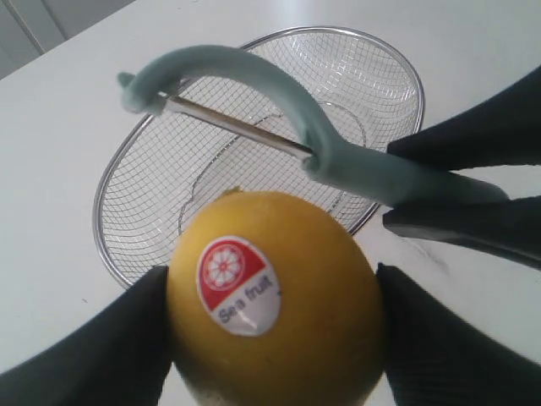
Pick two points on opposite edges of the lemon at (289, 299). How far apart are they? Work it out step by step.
Actual size ≈ 5.2 cm
Endpoints: (167, 299), (380, 299)
Apparent size = 380 - 167 = 213 px
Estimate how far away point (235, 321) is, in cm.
8.9
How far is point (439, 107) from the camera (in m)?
0.42
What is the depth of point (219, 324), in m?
0.09
